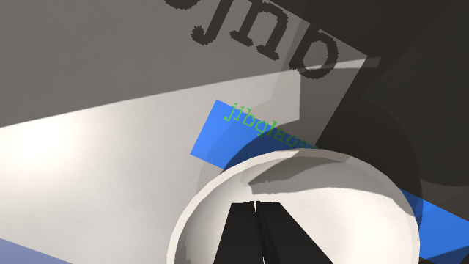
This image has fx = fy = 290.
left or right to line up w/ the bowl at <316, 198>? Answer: right
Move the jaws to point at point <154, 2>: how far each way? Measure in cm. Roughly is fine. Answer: left by 4 centimeters, up by 8 centimeters
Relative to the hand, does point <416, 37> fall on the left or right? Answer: right
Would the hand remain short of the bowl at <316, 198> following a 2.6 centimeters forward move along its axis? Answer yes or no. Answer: no
